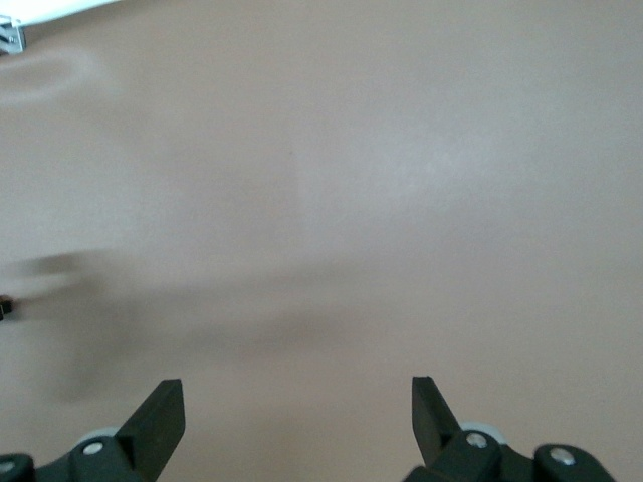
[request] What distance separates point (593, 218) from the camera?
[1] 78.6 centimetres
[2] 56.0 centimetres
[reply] 2
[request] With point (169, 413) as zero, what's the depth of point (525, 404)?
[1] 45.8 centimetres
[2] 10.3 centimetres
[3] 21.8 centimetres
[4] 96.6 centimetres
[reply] 1
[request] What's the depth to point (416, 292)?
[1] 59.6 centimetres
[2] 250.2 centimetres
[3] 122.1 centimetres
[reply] 1
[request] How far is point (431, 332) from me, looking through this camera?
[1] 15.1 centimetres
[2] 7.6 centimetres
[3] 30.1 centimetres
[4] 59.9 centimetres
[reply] 4
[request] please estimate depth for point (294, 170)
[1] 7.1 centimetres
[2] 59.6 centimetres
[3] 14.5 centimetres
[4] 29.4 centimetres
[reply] 2
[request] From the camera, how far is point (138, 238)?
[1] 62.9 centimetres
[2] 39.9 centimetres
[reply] 1
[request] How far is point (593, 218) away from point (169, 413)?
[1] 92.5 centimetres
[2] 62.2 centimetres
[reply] 2
